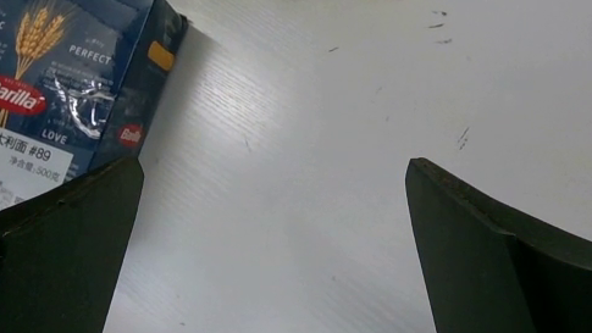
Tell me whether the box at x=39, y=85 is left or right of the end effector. left
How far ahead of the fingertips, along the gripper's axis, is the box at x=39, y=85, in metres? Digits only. 0.13
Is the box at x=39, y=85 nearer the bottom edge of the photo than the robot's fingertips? no
